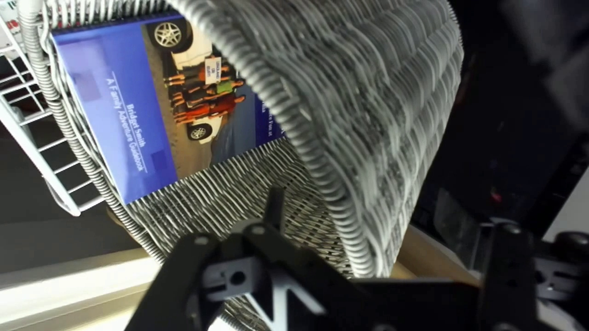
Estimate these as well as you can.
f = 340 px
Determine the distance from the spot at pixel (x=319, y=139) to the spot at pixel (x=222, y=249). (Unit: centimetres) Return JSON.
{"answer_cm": 5.0}
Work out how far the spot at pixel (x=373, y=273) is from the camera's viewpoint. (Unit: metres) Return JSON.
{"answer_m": 0.138}
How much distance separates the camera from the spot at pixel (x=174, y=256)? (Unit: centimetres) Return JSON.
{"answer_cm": 10.2}
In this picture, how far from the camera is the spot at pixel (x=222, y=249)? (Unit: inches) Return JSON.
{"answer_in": 4.4}
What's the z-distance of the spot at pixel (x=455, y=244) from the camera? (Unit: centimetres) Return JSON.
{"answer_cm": 13.6}
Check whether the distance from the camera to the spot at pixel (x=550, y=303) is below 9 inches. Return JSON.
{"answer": true}
